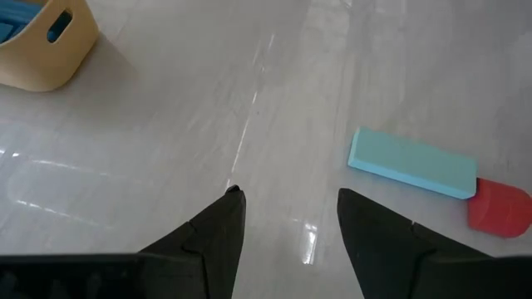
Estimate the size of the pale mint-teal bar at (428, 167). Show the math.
True size ≈ 9.2 cm
Edge pixels: (352, 144), (475, 181)
Size in the image = √((475 - 352)² + (181 - 144)²) = 128 px
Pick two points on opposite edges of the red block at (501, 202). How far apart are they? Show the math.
True size ≈ 3.6 cm
Edge pixels: (494, 233), (506, 185)
Size in the image = √((506 - 494)² + (233 - 185)²) = 49 px
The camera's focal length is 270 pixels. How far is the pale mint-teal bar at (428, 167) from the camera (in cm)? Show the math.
Depth = focal length · true size / size in the image = 270 · 9.2 / 128 = 19.4 cm
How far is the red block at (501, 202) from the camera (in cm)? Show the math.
Depth = focal length · true size / size in the image = 270 · 3.6 / 49 = 19.8 cm
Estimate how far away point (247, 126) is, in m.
0.222
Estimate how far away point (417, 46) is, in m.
0.260
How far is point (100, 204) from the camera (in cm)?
19.4
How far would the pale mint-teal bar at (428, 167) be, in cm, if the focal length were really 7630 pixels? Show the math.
Depth = focal length · true size / size in the image = 7630 · 9.2 / 128 = 548.4 cm
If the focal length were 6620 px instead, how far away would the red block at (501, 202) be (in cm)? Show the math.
Depth = focal length · true size / size in the image = 6620 · 3.6 / 49 = 486.4 cm
